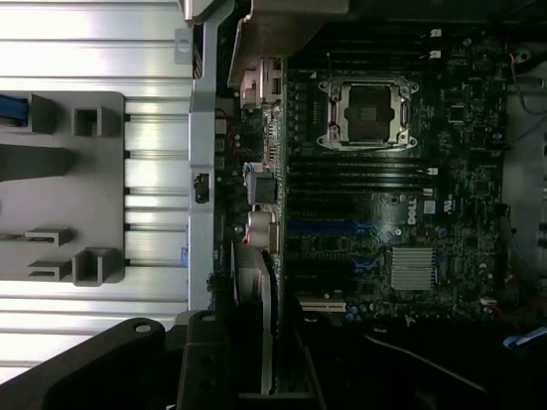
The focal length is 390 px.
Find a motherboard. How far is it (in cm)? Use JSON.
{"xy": [373, 146], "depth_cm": 39.9}
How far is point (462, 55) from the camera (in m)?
0.40
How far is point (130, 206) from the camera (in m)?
0.43
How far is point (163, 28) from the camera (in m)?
0.41
